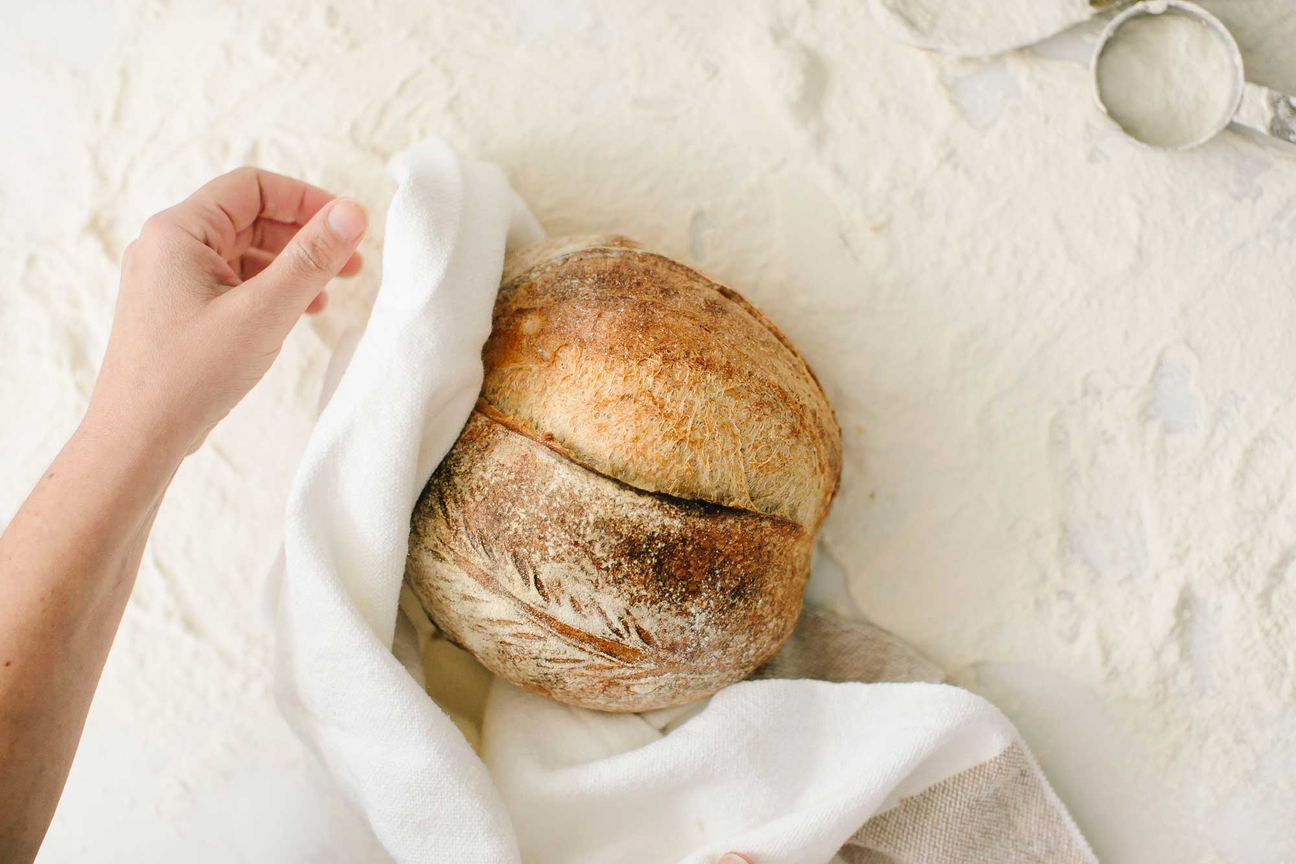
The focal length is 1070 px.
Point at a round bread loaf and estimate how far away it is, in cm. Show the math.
Position in the image: (627, 485)
Edge pixels: (588, 707), (666, 260)
Size in pixels = √((666 - 588)² + (707 - 260)²) = 454 px
Actual size ≈ 24.0 cm
Depth = focal length · actual size / size in pixels = 1070 · 24.0 / 454 = 56.6 cm
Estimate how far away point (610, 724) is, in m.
0.625
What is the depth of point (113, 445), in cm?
54.5
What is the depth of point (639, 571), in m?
0.549
